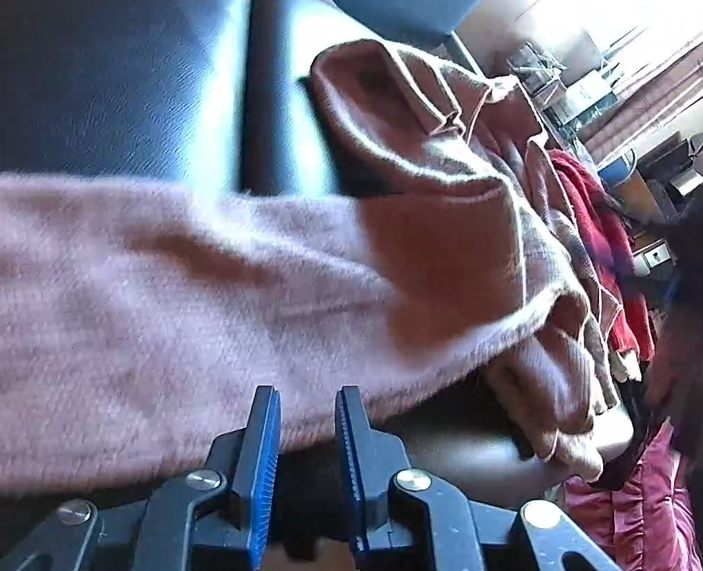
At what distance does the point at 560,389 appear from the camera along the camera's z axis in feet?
0.894

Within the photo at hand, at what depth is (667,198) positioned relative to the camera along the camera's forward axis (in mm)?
1836

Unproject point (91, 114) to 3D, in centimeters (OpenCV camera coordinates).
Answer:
(-13.1, -8.9, 17.4)

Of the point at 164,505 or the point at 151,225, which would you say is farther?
the point at 151,225

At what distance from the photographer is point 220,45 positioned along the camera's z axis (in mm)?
268

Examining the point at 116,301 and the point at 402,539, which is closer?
the point at 402,539

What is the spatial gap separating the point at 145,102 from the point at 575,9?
1922mm

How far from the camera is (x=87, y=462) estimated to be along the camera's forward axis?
0.120 metres

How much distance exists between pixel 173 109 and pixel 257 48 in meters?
0.131

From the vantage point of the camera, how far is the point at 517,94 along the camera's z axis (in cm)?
47.0

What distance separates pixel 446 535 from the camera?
2.71 inches

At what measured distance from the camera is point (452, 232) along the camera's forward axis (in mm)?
244

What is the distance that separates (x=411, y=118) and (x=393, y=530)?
316 millimetres

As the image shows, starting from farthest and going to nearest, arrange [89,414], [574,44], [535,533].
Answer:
[574,44], [89,414], [535,533]

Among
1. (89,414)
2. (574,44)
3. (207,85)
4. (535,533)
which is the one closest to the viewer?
(535,533)

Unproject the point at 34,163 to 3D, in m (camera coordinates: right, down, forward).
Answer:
(-0.141, -0.055, 0.144)

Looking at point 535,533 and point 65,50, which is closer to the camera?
point 535,533

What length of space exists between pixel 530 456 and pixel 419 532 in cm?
23.4

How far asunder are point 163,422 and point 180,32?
10.30 inches

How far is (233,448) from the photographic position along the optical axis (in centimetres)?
9.8

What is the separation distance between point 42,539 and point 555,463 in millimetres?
325

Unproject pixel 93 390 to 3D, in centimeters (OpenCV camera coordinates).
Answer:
(-9.7, 4.1, 13.5)

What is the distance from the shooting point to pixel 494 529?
0.077 meters
